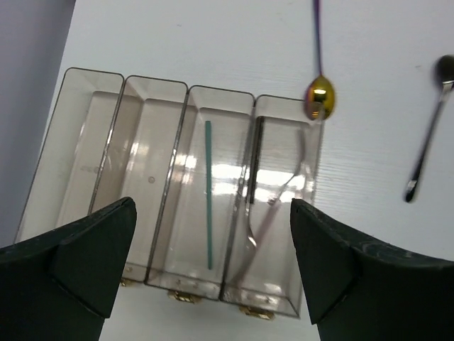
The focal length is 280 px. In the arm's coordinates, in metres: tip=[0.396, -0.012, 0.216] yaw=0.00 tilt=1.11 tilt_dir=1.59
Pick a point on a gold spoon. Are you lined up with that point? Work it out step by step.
Gold spoon: at (320, 90)
Spot straight below the gripper: (226, 222)
Error right in the image ≈ 0.122 m
Error up in the image ≈ 0.165 m
Image right, in the arm's axes = (cos(yaw), sin(yaw)) = (cos(0.00), sin(0.00)) = (1.000, 0.000)
Image up, in the arm's axes = (-sin(yaw), cos(yaw)) = (0.000, 1.000)
Move = error right × image right + error up × image up = 0.122 × (1.000, 0.000) + 0.165 × (0.000, 1.000) = (0.122, 0.165) m
New position = tip + move = (0.396, -0.012) + (0.122, 0.165) = (0.518, 0.153) m
Length of the move = √(0.122² + 0.165²) = 0.205 m
Lined up (within 0.02 m)? 0.205 ≥ 0.02, so no
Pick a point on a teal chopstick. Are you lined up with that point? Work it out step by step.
Teal chopstick: at (207, 122)
Spot straight below the gripper: (226, 222)
Error right in the image ≈ -0.025 m
Error up in the image ≈ 0.132 m
Image right, in the arm's axes = (cos(yaw), sin(yaw)) = (cos(0.00), sin(0.00)) = (1.000, 0.000)
Image up, in the arm's axes = (-sin(yaw), cos(yaw)) = (0.000, 1.000)
Move = error right × image right + error up × image up = -0.025 × (1.000, 0.000) + 0.132 × (0.000, 1.000) = (-0.025, 0.132) m
New position = tip + move = (0.396, -0.012) + (-0.025, 0.132) = (0.371, 0.120) m
Length of the move = √((-0.025)² + 0.132²) = 0.134 m
Lined up (within 0.02 m)? 0.134 ≥ 0.02, so no
